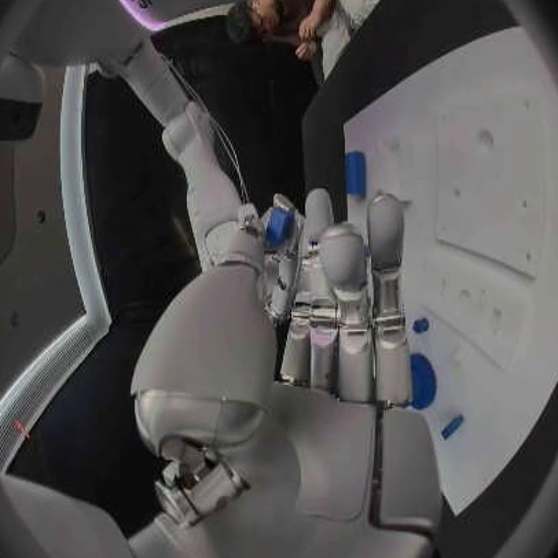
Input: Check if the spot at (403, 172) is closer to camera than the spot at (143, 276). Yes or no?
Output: Yes.
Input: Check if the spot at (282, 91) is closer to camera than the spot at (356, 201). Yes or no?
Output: No.
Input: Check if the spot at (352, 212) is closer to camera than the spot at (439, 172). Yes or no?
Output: No.
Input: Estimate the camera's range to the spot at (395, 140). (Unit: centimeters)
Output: 19cm.
